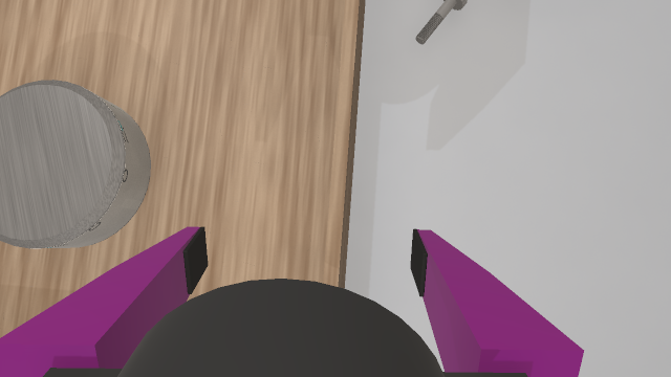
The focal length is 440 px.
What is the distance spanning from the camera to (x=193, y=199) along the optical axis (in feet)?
0.791

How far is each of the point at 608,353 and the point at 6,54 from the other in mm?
372

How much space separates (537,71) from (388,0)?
0.092 m

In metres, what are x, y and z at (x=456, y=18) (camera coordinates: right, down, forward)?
(0.068, -0.096, 0.247)

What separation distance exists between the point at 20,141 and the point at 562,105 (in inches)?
11.00

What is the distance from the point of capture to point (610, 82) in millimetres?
237

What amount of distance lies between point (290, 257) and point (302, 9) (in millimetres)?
140

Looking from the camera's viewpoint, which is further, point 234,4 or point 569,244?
point 234,4

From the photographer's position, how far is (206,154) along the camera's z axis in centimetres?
24.4

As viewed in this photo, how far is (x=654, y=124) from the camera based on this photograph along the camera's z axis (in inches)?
9.18

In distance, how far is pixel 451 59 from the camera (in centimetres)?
24.5

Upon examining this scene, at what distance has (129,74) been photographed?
0.253m

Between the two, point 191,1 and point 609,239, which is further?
point 191,1

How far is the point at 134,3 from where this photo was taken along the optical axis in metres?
0.258

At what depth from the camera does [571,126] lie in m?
0.236

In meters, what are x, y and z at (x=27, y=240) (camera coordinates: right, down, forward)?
(-0.146, 0.025, 0.208)
